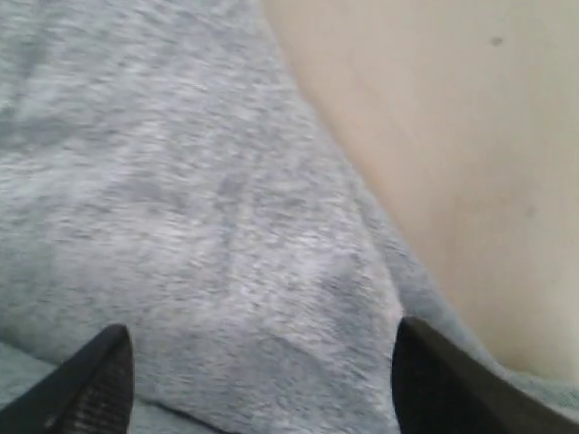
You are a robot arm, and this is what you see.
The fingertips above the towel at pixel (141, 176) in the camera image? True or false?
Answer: False.
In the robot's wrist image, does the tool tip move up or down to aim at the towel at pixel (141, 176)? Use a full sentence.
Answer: For the jaws to point directly at the towel, the camera frame direction is up.
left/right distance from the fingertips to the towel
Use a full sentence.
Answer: The left/right displacement of the towel relative to the tool tip is 4.1 centimetres to the left.
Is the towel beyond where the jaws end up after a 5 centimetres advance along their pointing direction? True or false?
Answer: true
